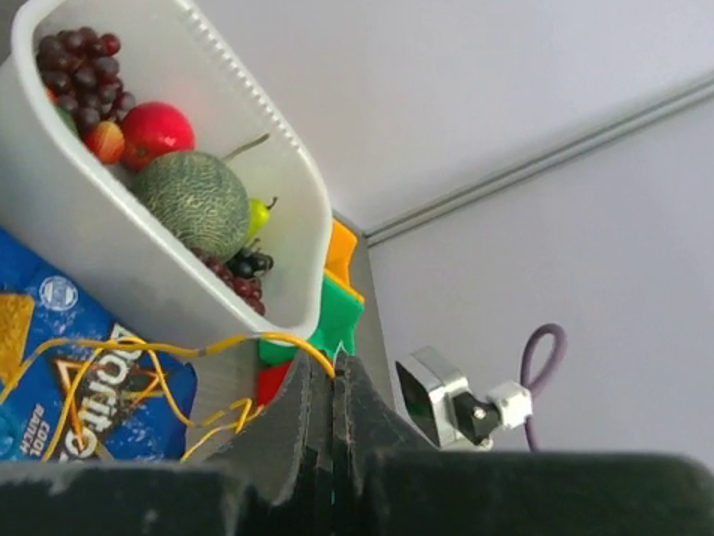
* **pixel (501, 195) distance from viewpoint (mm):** 1073
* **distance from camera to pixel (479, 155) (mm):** 1020
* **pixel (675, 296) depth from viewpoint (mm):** 861
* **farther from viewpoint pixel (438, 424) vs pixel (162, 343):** pixel (162, 343)
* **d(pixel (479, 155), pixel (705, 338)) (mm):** 448
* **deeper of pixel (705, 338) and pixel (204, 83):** pixel (705, 338)
